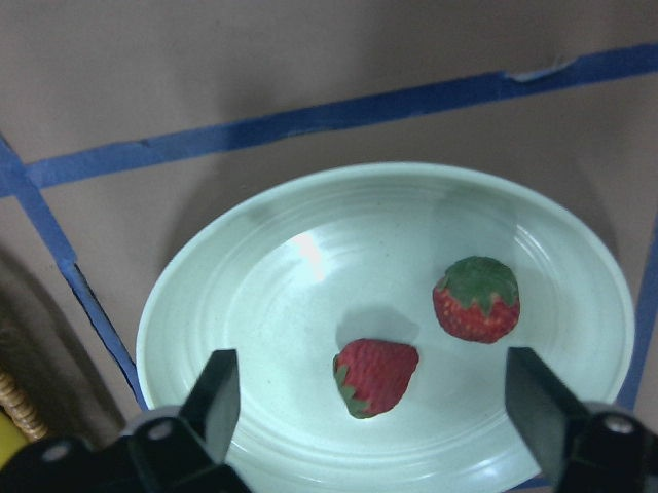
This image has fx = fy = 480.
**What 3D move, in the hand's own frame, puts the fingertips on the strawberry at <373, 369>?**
0.1 inches right, 0.8 inches down, 1.4 inches forward

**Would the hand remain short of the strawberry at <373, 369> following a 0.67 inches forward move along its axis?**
yes

